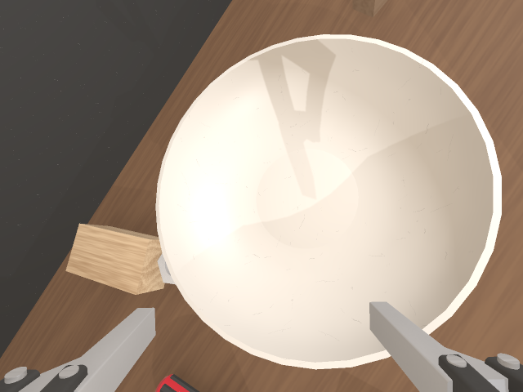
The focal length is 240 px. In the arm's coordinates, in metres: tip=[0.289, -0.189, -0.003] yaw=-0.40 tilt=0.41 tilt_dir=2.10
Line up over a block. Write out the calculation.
Block: at (117, 258)
Going straight down, the gripper lands at: (288, 296)
Gap right in the image ~ -0.139 m
Gap up in the image ~ 0.027 m
Image right, in the arm's axes = (cos(yaw), sin(yaw)) = (cos(-0.40), sin(-0.40)) = (0.921, -0.389)
Image up, in the arm's axes = (-sin(yaw), cos(yaw)) = (0.389, 0.921)
Move = gap right * image right + gap up * image up = -0.139 * (0.921, -0.389) + 0.027 * (0.389, 0.921) = (-0.118, 0.079) m
New position = tip + move = (0.289, -0.189) + (-0.118, 0.079) = (0.171, -0.110) m
Distance to move = sqrt((-0.118)**2 + 0.079**2) = 0.142 m
Already lined up (within 0.02 m)? 0.142 >= 0.02, so no
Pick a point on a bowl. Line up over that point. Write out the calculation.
Bowl: at (327, 198)
Going straight down, the gripper lands at: (288, 296)
Gap right in the image ~ 0.030 m
Gap up in the image ~ 0.067 m
Image right, in the arm's axes = (cos(yaw), sin(yaw)) = (cos(-0.40), sin(-0.40)) = (0.921, -0.389)
Image up, in the arm's axes = (-sin(yaw), cos(yaw)) = (0.389, 0.921)
Move = gap right * image right + gap up * image up = 0.030 * (0.921, -0.389) + 0.067 * (0.389, 0.921) = (0.054, 0.050) m
New position = tip + move = (0.289, -0.189) + (0.054, 0.050) = (0.343, -0.139) m
Distance to move = sqrt(0.054**2 + 0.050**2) = 0.074 m
Already lined up (within 0.02 m)? 0.074 >= 0.02, so no
